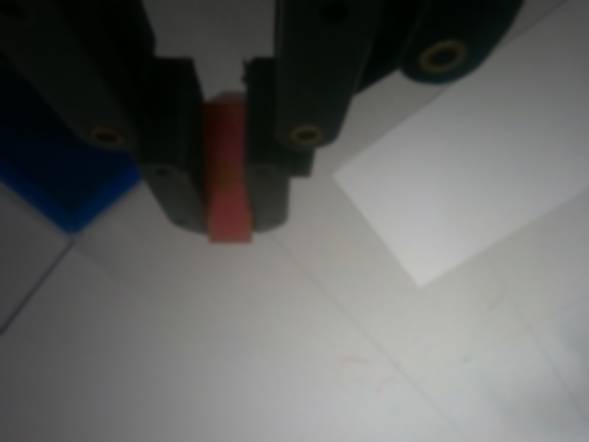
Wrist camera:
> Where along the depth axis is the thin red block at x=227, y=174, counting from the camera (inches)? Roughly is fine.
Approx. 4 inches
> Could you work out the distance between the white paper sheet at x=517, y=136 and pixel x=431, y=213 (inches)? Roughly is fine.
Approx. 2 inches
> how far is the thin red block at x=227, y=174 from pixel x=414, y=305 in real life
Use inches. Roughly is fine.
Approx. 8 inches
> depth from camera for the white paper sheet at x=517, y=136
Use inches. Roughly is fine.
Approx. 8 inches
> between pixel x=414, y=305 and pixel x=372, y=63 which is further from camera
Pixel x=414, y=305
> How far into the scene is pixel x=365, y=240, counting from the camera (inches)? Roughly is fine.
Approx. 9 inches
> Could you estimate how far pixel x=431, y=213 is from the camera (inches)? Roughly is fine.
Approx. 9 inches
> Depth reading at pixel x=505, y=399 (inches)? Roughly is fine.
Approx. 13 inches
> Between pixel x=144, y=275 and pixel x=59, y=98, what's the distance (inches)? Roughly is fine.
Approx. 7 inches
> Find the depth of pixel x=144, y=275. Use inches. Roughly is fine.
Approx. 9 inches
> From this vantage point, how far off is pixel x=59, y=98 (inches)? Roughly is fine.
Approx. 2 inches
